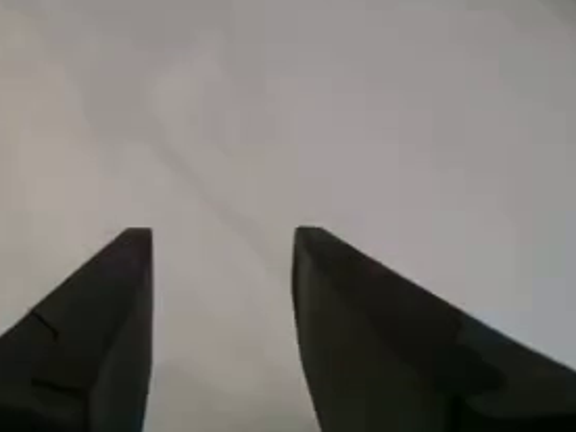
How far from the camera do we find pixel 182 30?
31.9cm

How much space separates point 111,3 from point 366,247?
0.167 m

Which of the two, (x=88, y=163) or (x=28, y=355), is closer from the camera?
(x=28, y=355)

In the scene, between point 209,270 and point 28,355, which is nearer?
point 28,355

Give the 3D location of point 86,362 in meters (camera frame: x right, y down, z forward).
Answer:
(-0.019, 0.014, 0.064)

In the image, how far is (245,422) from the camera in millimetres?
281

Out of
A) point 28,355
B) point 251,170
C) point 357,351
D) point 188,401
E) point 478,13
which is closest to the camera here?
point 28,355

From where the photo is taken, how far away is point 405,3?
1.135 feet

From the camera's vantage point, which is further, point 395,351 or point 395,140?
point 395,140

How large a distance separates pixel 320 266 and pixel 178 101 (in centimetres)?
23.2

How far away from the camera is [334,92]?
0.326 metres

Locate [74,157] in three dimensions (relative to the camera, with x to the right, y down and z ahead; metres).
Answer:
(-0.096, -0.026, 0.294)

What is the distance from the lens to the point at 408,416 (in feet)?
0.239

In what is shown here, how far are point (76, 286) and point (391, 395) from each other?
3.8cm

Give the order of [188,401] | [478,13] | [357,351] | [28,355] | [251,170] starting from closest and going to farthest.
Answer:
[28,355] < [357,351] < [188,401] < [251,170] < [478,13]

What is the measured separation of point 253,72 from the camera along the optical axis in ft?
1.052

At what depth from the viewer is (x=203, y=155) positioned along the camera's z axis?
306mm

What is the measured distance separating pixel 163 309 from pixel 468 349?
0.227 meters

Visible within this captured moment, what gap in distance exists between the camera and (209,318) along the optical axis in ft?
0.945

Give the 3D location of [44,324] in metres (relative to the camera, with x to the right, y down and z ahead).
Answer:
(-0.026, 0.012, 0.070)

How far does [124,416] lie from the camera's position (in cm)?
7.6

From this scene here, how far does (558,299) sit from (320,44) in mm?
154

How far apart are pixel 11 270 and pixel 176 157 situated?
0.287ft
